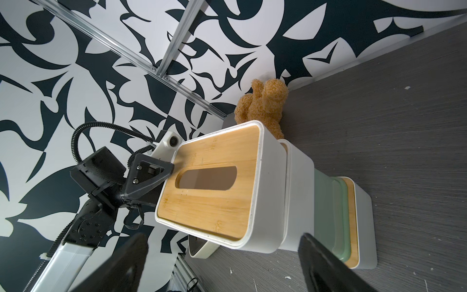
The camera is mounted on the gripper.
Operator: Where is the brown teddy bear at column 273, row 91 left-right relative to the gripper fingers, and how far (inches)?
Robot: 5.0 in right.
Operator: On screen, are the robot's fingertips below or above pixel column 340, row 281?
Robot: Above.
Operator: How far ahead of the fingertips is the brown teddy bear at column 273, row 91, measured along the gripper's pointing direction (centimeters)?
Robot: 40.1 cm.
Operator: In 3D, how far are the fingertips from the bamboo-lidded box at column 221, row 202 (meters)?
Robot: 0.083 m.
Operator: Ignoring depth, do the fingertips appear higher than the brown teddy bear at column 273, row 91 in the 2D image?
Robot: No.
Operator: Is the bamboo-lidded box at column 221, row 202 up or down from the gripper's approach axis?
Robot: Down.
